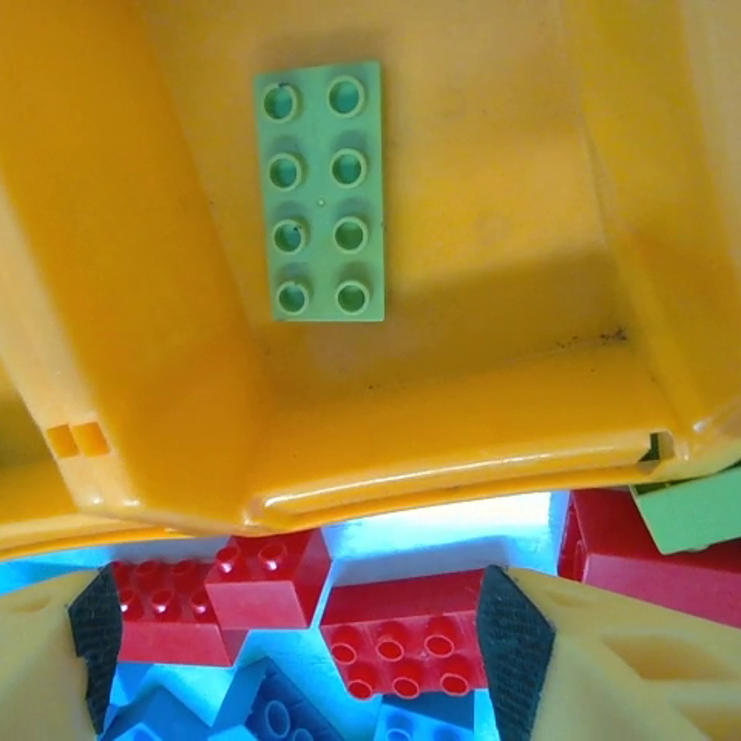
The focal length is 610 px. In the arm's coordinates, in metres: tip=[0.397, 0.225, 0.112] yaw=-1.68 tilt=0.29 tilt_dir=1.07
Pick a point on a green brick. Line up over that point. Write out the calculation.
Green brick: at (317, 111)
Where the gripper would land: (370, 414)
Offset right in the picture ≈ -0.016 m
Offset up in the picture ≈ 0.074 m
Picture right, in the arm's axes = (cos(yaw), sin(yaw)) = (cos(-1.68), sin(-1.68)) = (-0.109, -0.994)
Picture up, in the arm's axes = (-sin(yaw), cos(yaw)) = (0.994, -0.109)
Move = offset right × picture right + offset up × picture up = -0.016 × (-0.109, -0.994) + 0.074 × (0.994, -0.109) = (0.075, 0.008) m
New position = tip + move = (0.397, 0.225) + (0.075, 0.008) = (0.472, 0.233) m
Distance to move = √(0.075² + 0.008²) = 0.075 m
Lined up before moving (within 0.02 m)? 0.075 ≥ 0.02, so no
